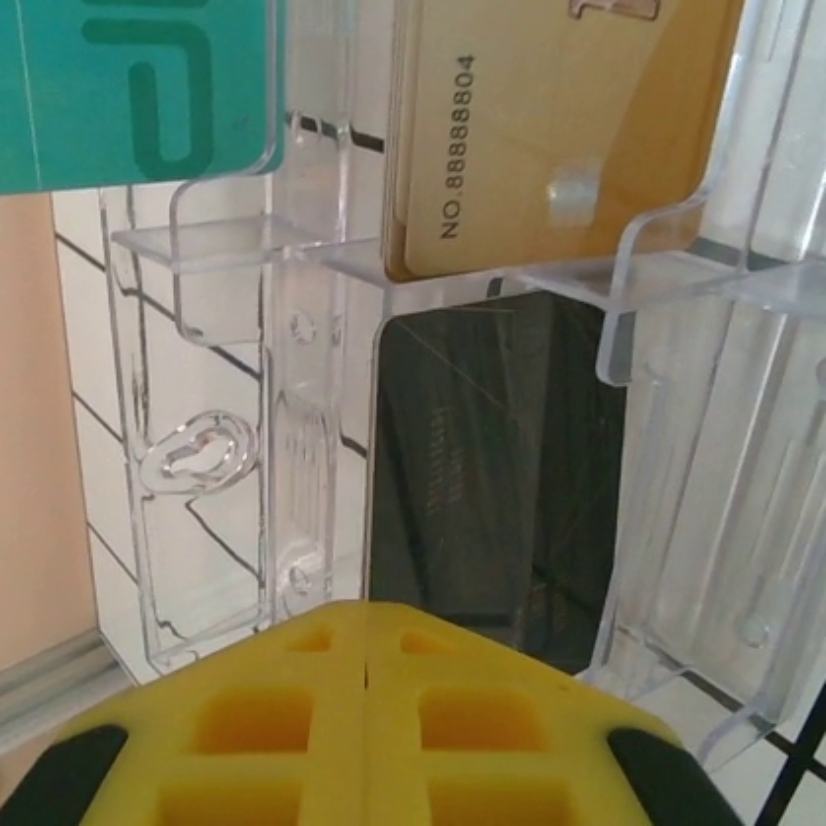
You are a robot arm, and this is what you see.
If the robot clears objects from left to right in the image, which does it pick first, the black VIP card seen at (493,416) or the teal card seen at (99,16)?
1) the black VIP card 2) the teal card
2) the teal card
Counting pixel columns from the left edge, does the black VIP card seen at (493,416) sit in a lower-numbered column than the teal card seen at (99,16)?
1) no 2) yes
1) no
